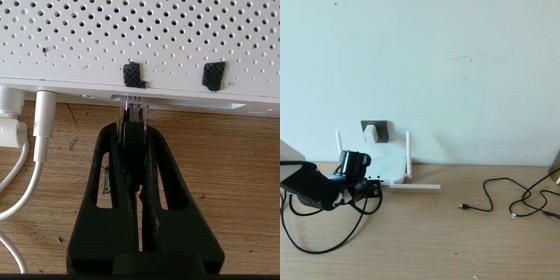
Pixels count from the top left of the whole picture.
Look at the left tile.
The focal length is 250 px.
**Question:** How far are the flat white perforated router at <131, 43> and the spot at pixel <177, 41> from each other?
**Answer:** 2.0 cm

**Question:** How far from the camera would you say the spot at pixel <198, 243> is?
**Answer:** 7.6 cm

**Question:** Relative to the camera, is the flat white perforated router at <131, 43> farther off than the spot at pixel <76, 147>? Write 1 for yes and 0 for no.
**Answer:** 0

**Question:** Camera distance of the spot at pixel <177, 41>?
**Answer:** 11.3 cm

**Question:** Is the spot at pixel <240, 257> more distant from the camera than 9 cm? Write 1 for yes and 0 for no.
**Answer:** 1

